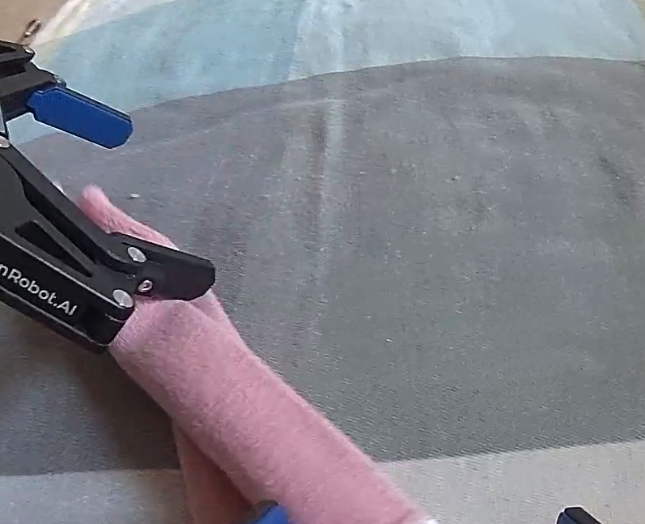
From this vantage point, how far off is the bed at <604, 208>? No need to be exact. Use a full sentence. Answer: The distance from the camera to the bed at <604, 208> is 10 inches.
what's the gap in depth from the spot at pixel <388, 228> to the spot at pixel <48, 46>
No need to be exact. Use a full sentence. Answer: The spot at pixel <48, 46> is more remote from the camera than the spot at pixel <388, 228> by 10 inches.
Can you see whether the spot at pixel <490, 137> or the spot at pixel <80, 315> is farther from the camera? Use a full sentence. Answer: Between the spot at pixel <490, 137> and the spot at pixel <80, 315>, the one lying at greater depth is the spot at pixel <490, 137>.
How far would I have to move to get from the bed at <604, 208> to the spot at pixel <13, 289> in a straight line? No need to be exact. Use a full sentence. Answer: Measured point to point, the bed at <604, 208> and the spot at pixel <13, 289> are 9 inches apart.
How far away from the viewer does the spot at pixel <455, 466> sit? No need to be exact. Use a full sentence. Answer: The spot at pixel <455, 466> sits 7 inches from the camera.
Can you tell if the spot at pixel <524, 198> is more than 18 inches away from the camera? Yes or no? Answer: No
What depth does the camera see the spot at pixel <13, 289> at? No need to be exact. Use a full sentence. Answer: The image puts the spot at pixel <13, 289> at a depth of 6 inches.
Distance of the spot at pixel <490, 137> relative to the spot at pixel <524, 198>? No need to be exact. Use a full sentence. Answer: Taking depth into account, the spot at pixel <524, 198> and the spot at pixel <490, 137> are 2 inches apart.
